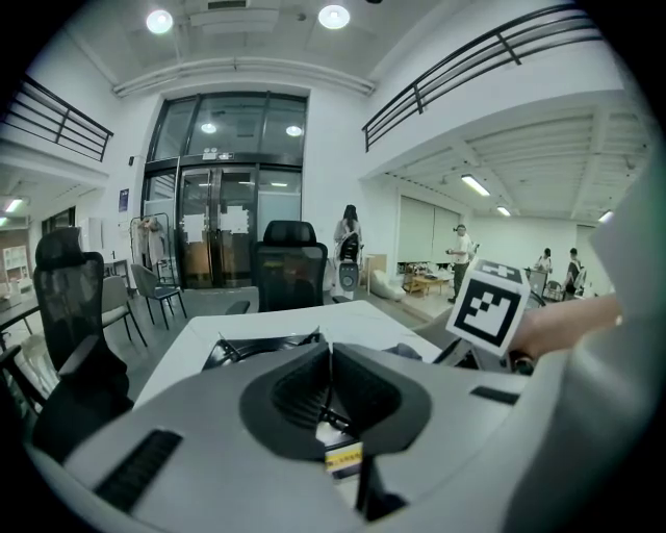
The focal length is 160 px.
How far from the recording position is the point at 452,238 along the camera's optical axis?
4561 millimetres

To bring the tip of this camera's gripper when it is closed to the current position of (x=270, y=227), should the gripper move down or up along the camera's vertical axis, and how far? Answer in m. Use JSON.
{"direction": "up", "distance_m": 0.308}

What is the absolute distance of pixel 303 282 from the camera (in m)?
1.056

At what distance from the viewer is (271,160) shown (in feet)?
8.696

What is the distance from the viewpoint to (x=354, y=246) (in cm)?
225.7

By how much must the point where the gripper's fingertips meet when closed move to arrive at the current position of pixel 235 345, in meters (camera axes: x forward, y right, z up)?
(0.132, -0.181, -0.090)

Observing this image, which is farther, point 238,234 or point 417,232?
point 417,232

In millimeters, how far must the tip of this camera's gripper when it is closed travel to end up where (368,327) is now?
413

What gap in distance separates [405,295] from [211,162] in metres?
4.716

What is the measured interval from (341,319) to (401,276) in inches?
156.52

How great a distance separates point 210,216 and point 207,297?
153.2 centimetres

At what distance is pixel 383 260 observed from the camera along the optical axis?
3.654 m

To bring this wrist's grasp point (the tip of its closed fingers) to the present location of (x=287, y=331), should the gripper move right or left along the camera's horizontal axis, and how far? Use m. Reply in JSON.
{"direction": "left", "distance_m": 0.137}

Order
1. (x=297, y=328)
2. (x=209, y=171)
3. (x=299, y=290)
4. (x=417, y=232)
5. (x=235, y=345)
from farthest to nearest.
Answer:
1. (x=417, y=232)
2. (x=209, y=171)
3. (x=299, y=290)
4. (x=297, y=328)
5. (x=235, y=345)

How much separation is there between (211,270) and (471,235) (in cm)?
830.2

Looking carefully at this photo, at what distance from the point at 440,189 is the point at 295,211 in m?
4.059

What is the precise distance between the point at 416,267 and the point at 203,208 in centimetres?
520.9

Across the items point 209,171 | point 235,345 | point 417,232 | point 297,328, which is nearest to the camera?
point 235,345

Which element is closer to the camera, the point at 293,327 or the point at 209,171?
the point at 293,327

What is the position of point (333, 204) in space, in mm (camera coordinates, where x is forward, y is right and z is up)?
(3075, 53, 1263)

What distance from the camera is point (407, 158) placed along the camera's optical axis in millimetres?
2091

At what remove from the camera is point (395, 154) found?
6.807 ft

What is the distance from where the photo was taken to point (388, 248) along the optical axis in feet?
12.140

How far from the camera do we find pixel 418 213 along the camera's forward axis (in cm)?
388.3

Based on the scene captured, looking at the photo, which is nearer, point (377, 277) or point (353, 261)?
point (353, 261)

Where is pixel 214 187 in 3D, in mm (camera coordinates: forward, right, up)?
(2430, -2229, 1512)

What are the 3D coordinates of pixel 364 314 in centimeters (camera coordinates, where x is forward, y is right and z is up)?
(56.3, 12.6, -18.1)
